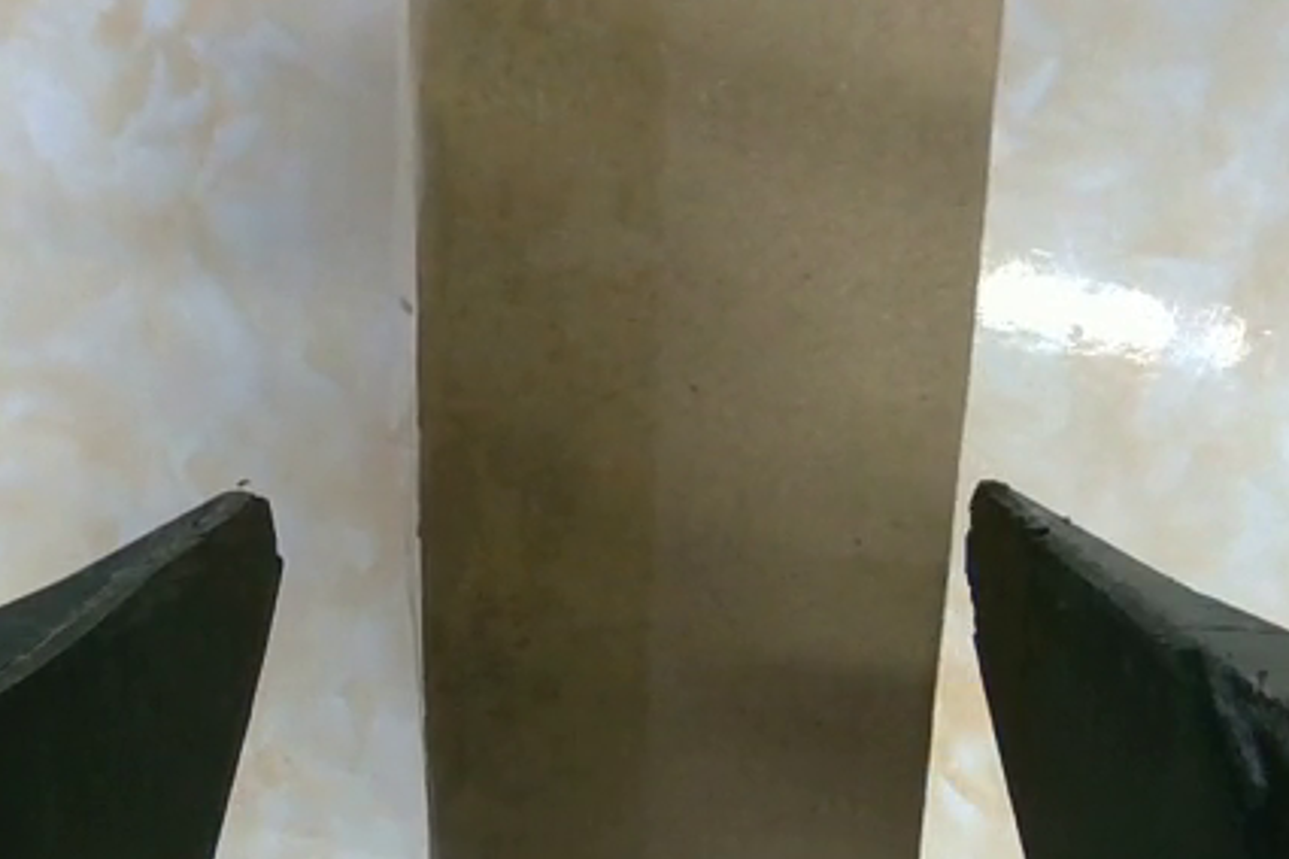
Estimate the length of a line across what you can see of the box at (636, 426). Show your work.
Physical size ≈ 5.0 cm
Edges: (420, 426), (959, 426)
Apparent size = 959 − 420 = 539 px
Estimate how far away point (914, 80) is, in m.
0.101
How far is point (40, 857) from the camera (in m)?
0.091
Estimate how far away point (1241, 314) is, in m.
0.198
